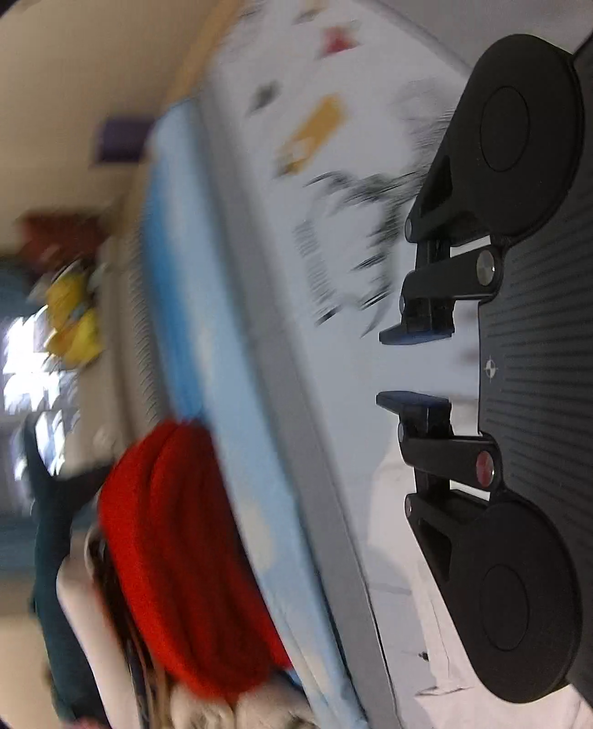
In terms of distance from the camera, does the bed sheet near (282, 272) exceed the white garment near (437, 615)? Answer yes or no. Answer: Yes
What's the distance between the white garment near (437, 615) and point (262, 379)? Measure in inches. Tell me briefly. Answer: Roughly 15 inches.
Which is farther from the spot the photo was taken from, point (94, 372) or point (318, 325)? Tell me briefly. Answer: Point (94, 372) sits farther back.
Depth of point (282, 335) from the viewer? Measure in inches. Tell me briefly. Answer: 17 inches from the camera.
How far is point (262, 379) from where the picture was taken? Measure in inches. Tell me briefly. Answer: Estimated at 19 inches.
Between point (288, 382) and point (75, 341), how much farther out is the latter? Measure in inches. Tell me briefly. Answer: Approximately 24 inches.
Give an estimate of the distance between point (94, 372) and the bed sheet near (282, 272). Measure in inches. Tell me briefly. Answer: Just about 64 inches.
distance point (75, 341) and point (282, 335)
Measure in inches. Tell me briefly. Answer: approx 40 inches
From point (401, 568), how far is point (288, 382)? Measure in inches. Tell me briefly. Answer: 10 inches or so.
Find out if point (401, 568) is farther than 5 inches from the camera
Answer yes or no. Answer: Yes
